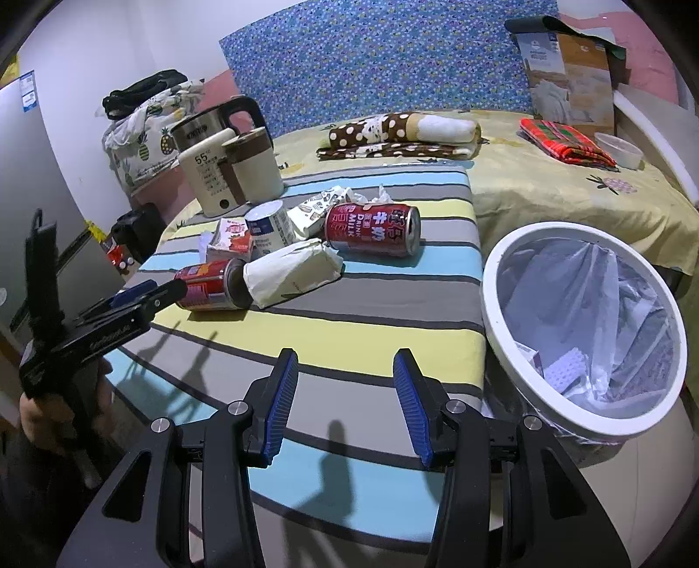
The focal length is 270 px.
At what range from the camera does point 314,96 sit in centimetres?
120.7

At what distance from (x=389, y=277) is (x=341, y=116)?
1394mm

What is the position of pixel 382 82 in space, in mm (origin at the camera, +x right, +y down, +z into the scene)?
(212, -1072, 1074)

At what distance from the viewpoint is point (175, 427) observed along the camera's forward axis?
6.6 cm

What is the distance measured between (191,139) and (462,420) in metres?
0.561

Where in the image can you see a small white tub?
[621, 151]

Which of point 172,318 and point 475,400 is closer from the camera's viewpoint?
point 475,400

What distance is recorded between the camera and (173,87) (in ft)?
2.630

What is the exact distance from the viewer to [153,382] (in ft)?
0.695

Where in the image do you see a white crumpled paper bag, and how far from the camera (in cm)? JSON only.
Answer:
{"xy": [293, 271], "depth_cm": 23.8}

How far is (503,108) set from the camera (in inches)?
38.13

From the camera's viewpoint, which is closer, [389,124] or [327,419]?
[327,419]

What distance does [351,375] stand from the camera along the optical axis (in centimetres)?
18.0

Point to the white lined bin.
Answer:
(586,323)

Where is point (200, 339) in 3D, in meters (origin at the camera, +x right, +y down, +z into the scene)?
(-0.143, 0.050, 0.243)

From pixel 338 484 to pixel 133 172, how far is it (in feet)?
4.715

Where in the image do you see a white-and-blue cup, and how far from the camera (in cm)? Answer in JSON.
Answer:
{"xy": [271, 227], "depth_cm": 27.9}

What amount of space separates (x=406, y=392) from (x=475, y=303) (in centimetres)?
13.4

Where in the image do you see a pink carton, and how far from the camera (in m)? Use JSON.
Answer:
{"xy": [234, 236], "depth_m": 0.301}

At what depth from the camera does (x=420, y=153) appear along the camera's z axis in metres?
0.665

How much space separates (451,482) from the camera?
48mm

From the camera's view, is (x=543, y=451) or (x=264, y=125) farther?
(x=264, y=125)
